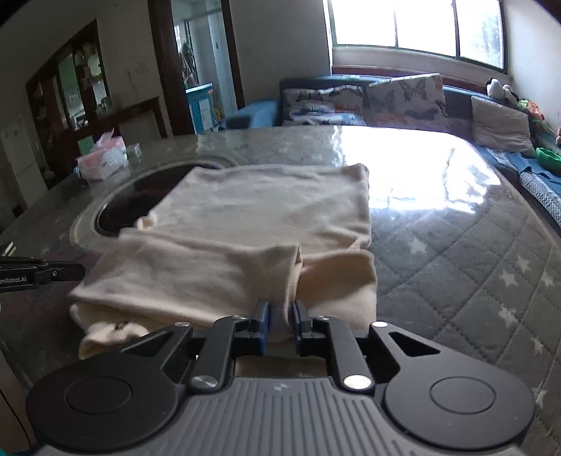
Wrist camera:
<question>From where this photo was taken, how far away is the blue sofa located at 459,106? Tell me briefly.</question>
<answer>Depth: 1.48 metres.</answer>
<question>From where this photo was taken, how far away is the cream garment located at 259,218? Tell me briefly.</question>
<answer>Depth: 0.29 metres.</answer>
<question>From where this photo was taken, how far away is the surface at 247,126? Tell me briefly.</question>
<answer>Depth: 1.39 metres.</answer>
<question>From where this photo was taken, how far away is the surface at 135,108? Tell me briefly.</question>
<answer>Depth: 1.96 metres.</answer>
